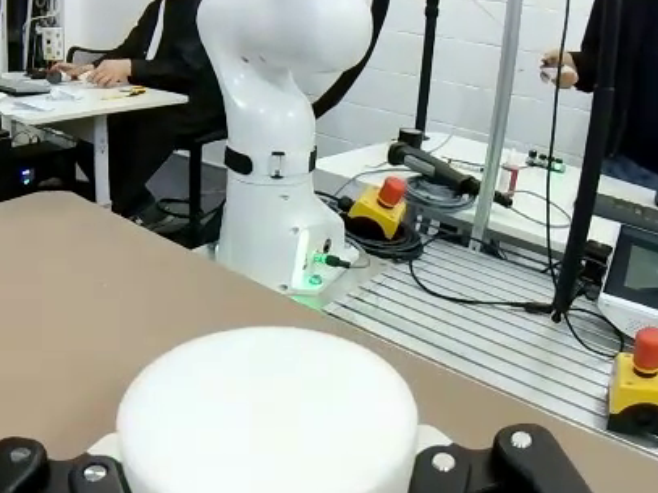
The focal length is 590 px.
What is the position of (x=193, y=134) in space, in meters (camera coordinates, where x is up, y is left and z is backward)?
(0.453, 0.547, -2.304)

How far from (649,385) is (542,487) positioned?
535mm

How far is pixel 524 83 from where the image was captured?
90.49 inches

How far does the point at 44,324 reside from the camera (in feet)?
1.35

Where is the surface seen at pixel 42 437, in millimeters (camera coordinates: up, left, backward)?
(-113, 164, -300)

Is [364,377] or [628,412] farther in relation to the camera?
[628,412]

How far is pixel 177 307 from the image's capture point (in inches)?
17.99

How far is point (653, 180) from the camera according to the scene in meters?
1.36

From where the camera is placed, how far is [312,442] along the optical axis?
0.315ft

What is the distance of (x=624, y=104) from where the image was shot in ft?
4.43

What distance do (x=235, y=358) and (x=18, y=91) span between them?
2092mm

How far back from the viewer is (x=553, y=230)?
95.1 centimetres

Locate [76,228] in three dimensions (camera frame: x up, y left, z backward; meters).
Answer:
(0.018, 0.266, -0.581)

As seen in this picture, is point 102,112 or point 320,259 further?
point 102,112

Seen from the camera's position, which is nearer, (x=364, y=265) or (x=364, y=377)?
(x=364, y=377)

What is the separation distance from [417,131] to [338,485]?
3.923 ft

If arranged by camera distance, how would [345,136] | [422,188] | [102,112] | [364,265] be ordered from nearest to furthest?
[364,265] < [422,188] < [102,112] < [345,136]

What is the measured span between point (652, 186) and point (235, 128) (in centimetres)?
113.4

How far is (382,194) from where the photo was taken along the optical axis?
93.1 centimetres

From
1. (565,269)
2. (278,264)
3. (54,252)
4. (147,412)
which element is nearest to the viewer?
(147,412)

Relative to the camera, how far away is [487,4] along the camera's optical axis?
7.811 ft

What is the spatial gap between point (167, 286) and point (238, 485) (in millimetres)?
421

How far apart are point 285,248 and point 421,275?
23.8 cm
